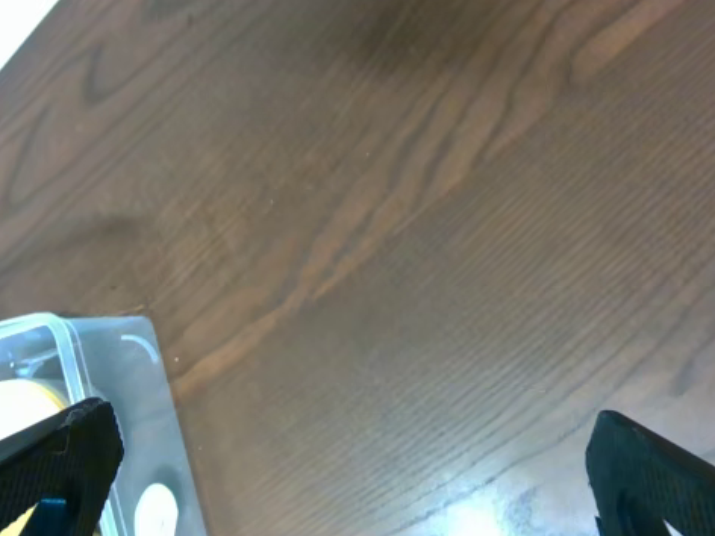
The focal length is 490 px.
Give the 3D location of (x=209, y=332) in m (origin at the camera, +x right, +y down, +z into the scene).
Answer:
(-0.112, 0.049, 0.371)

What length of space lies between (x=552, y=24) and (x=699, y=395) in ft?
0.78

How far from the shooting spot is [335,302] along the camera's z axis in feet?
1.13

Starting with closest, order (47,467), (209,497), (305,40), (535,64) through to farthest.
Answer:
(47,467), (535,64), (305,40), (209,497)

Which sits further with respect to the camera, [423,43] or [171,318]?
[171,318]

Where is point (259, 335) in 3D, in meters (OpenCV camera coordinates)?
(-0.072, 0.049, 0.359)

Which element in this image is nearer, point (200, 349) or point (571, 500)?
point (571, 500)

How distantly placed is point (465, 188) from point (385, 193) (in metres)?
0.05

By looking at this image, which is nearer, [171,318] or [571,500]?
[571,500]

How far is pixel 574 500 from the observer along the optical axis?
0.30 m

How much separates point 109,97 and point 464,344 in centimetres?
34.0

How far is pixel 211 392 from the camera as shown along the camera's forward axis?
1.216ft

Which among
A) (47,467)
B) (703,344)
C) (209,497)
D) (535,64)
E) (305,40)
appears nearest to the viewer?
(47,467)

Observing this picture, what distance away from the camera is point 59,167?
41.0cm

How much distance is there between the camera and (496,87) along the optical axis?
1.029 feet

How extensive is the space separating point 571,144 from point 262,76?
0.716 feet

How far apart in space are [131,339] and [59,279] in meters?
0.12

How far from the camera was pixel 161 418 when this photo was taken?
35.7 cm

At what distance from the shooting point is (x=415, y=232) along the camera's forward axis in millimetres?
328

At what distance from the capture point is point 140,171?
388 mm

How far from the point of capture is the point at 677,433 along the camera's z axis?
0.29 metres

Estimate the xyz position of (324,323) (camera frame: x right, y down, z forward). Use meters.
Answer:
(-0.023, 0.039, 0.345)

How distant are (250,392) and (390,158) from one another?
0.20m
